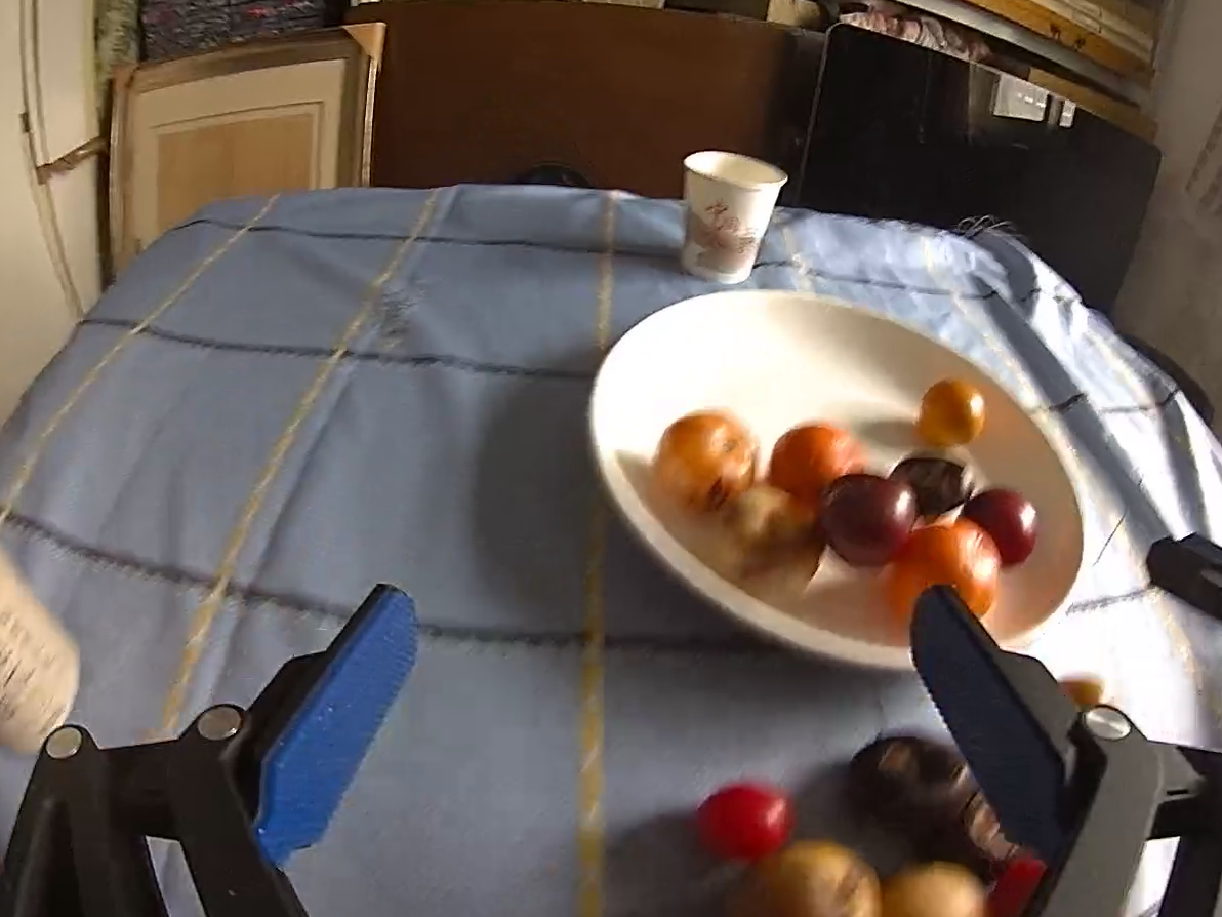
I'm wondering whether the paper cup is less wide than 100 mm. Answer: yep
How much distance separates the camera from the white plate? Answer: 370 mm
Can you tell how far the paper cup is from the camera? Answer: 415 mm
